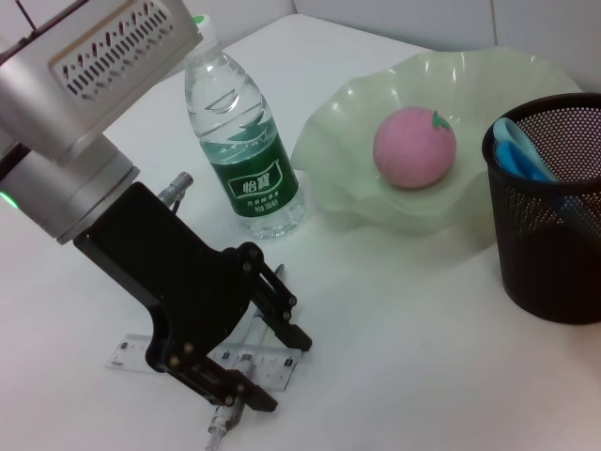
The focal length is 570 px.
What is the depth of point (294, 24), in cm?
84.2
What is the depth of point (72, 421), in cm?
38.5
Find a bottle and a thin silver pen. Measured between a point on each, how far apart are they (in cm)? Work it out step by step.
Bottle: at (246, 151), depth ≈ 41.5 cm
Thin silver pen: at (223, 427), depth ≈ 33.7 cm
Gap in the image plane ≈ 17.3 cm
Depth gap = 41.5 - 33.7 = 7.8 cm
Total distance = √(gap in the image plane² + depth gap²) = √(17.3² + 7.8²) = 19.0 cm
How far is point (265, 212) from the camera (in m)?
0.448
